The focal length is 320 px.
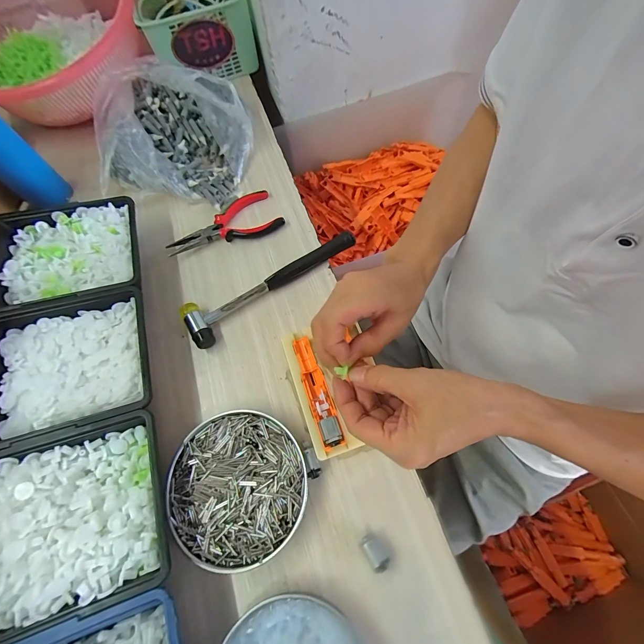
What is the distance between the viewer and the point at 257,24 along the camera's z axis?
1.677ft

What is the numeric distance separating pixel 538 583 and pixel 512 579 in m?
0.047

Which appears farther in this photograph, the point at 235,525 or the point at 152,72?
the point at 152,72

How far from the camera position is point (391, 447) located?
0.748ft

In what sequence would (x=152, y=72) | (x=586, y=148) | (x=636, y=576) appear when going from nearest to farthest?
(x=586, y=148), (x=152, y=72), (x=636, y=576)

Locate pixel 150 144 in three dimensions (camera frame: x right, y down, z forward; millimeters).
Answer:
(-252, -262, 472)

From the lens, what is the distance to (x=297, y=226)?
0.451 metres

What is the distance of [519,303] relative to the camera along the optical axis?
0.334 metres

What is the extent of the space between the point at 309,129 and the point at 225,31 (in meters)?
0.202

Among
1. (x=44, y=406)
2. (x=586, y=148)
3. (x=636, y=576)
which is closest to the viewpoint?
(x=586, y=148)

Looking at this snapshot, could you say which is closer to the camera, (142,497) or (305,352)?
(142,497)

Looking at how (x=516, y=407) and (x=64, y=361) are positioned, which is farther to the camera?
(x=64, y=361)

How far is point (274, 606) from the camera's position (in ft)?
0.901

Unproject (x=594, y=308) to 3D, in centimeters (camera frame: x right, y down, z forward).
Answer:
(21.8, -1.1, 25.4)

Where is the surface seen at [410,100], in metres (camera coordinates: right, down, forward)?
(0.187, -0.464, 0.666)

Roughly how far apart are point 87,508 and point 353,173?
2.404ft

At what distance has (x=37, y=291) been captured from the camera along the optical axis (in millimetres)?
372

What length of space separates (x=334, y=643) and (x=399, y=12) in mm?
843

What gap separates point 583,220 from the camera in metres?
0.223

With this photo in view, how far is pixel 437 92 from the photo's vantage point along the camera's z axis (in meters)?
0.668

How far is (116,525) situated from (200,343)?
18.2 centimetres

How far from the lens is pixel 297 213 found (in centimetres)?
45.9

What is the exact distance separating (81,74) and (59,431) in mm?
523
